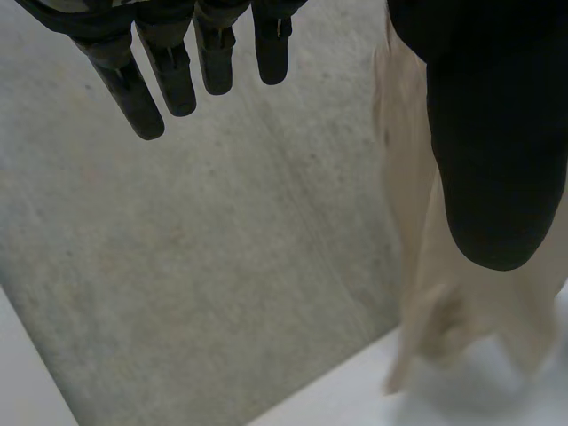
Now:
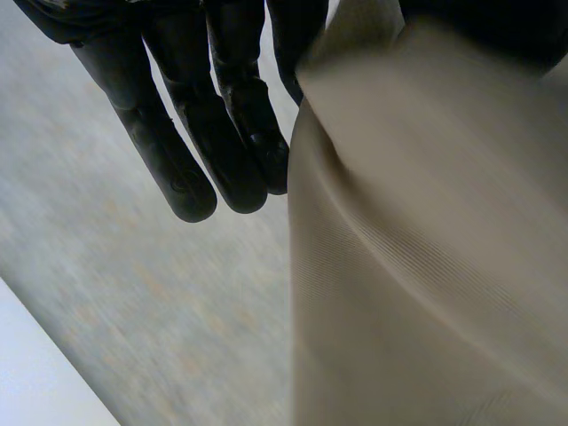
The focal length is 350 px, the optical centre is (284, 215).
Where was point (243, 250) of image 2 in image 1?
[196, 165]
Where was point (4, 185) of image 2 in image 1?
out of view
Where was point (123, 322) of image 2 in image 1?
[44, 204]
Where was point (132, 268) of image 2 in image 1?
[68, 149]
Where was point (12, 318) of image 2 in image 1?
out of view
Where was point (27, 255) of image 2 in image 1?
out of view
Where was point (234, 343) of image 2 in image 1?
[161, 257]
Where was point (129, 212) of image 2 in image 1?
[79, 87]
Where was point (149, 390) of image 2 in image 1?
[56, 282]
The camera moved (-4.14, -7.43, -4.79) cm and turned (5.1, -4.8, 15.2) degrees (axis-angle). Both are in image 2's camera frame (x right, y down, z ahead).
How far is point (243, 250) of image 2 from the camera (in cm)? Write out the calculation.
In image 1: (196, 165)
Lens distortion: small
With the camera's turn undone = (196, 165) rotated by (-5.1, 4.8, -15.2) degrees = (221, 217)
Shift in y = 217 - 250 = -33 px
Pixels from centre = 217 - 215 = 2 px
Depth = (focal length · move down - pixels from centre · move ahead) / shift = (350 · (-7.43) - 2 · (-4.79)) / (-33) = (-2600.5 - (-9.58)) / (-33) = -2590.92 / (-33) = 78.5 cm
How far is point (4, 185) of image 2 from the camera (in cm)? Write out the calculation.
In image 1: out of view, so can't triangulate
Depth by eye ≈ 74.8 cm
